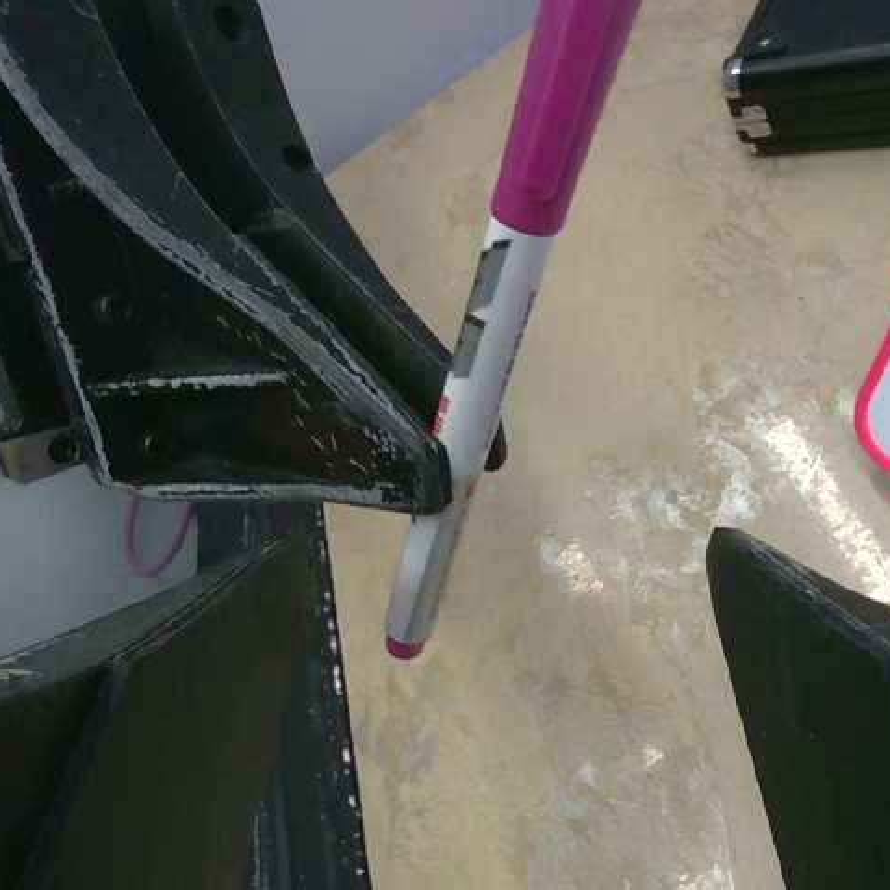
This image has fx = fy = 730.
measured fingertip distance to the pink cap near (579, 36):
9.3 cm
